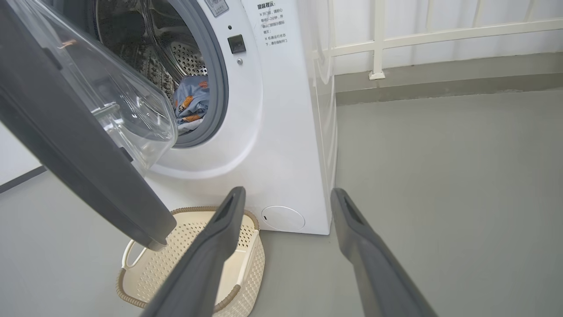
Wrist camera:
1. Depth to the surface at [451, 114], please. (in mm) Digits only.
750
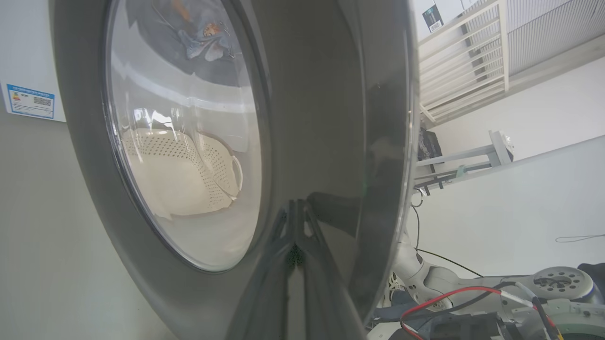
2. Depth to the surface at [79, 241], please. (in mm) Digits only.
454
